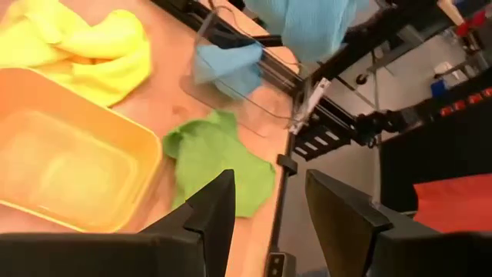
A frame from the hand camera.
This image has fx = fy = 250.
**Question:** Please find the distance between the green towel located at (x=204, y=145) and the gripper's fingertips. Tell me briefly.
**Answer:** My estimate: 34.1 cm.

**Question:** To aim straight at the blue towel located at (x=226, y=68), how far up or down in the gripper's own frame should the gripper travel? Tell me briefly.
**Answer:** Roughly 2.5 cm up.

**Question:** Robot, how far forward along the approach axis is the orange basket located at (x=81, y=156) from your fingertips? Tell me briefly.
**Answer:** 22.6 cm ahead.

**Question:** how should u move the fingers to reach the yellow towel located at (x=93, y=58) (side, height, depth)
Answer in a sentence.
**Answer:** Travel 25.4 cm to the left, 4.5 cm up and 31.2 cm forward.

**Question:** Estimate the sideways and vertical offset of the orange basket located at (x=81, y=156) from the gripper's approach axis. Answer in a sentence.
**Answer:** The in-plane displacement from the gripper axis to the orange basket located at (x=81, y=156) amounts to 24.9 cm to the left and 8.6 cm down.

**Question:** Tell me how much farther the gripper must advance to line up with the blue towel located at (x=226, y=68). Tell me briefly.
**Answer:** 37.8 cm forward.

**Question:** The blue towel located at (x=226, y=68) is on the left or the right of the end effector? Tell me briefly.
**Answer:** Easy: left.

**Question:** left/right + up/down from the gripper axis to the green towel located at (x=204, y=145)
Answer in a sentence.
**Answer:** In the tool frame, pointing the fingers straight at the green towel located at (x=204, y=145) calls for a shift of 8.9 cm to the left and 10.2 cm down.

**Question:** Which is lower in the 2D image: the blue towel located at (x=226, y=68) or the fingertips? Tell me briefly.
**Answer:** The fingertips are lower in the 2D image.

